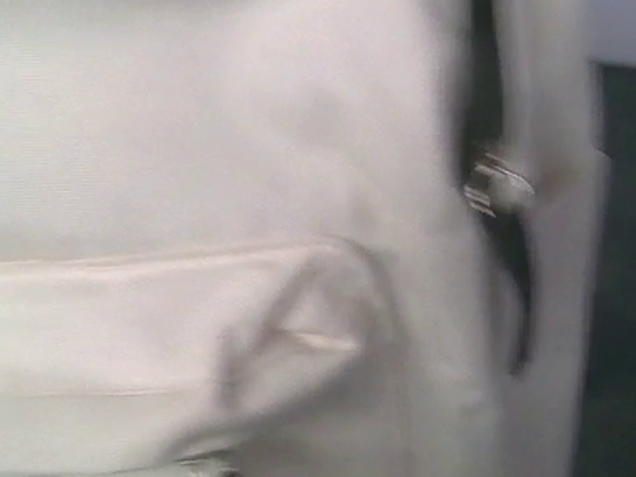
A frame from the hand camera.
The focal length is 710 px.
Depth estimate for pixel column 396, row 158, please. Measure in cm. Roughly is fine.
17
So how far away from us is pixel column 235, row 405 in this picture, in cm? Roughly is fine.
16
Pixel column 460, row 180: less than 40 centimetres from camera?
Yep
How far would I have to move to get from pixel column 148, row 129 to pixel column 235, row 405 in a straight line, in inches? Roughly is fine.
3
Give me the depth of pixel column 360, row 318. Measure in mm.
178
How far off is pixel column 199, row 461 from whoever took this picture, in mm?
167
